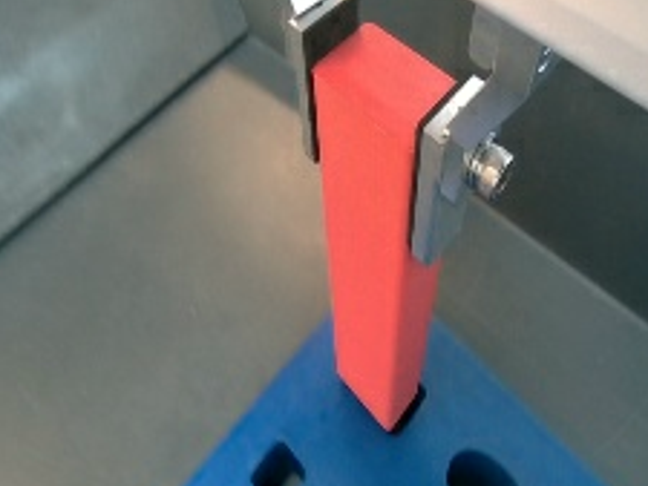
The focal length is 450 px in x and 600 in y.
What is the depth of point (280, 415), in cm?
24.9
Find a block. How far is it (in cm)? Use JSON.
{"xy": [372, 93], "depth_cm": 12.1}
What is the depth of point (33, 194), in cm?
38.3
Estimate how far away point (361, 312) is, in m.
0.180
